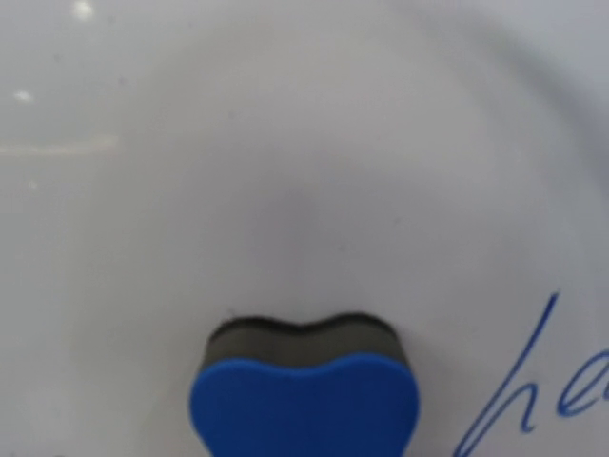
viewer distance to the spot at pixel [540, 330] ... 9.5 cm
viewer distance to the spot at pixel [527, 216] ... 9.0 cm
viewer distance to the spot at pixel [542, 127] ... 8.7 cm
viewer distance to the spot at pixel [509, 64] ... 8.3 cm
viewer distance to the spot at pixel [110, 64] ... 8.3 cm
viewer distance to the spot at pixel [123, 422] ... 9.3 cm
